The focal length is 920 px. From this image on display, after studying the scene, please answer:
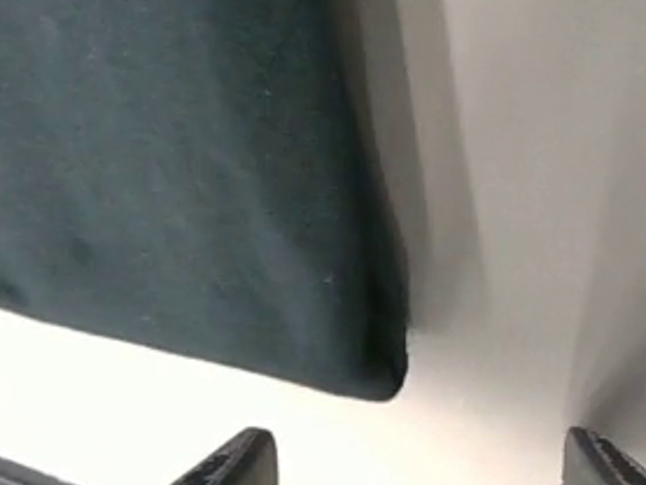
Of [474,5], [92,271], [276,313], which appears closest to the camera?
[474,5]

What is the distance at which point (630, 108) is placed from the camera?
0.112 metres

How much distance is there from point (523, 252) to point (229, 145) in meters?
0.046

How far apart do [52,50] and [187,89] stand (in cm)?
2.7

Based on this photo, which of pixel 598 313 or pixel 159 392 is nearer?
pixel 598 313

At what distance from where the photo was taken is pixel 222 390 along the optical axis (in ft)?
0.635

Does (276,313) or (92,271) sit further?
(92,271)

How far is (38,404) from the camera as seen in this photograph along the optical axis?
242 mm

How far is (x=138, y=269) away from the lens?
170 millimetres

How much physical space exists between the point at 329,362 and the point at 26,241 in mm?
70

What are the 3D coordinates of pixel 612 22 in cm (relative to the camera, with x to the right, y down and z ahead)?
(3.5, -2.6, 10.8)

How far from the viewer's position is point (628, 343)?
130 millimetres

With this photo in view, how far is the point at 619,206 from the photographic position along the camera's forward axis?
0.391 feet

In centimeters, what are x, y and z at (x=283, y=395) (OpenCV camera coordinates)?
(-0.8, 3.1, 18.3)

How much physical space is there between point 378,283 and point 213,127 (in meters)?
0.034

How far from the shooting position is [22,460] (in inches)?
10.47

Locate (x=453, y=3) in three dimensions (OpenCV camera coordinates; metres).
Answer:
(0.017, -0.031, 0.118)

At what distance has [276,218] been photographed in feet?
0.466

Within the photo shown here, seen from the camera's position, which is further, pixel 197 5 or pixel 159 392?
pixel 159 392

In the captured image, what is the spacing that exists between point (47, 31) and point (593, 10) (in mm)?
86

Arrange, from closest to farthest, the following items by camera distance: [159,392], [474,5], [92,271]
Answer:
1. [474,5]
2. [92,271]
3. [159,392]

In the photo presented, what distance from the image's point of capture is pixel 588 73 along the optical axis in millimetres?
112
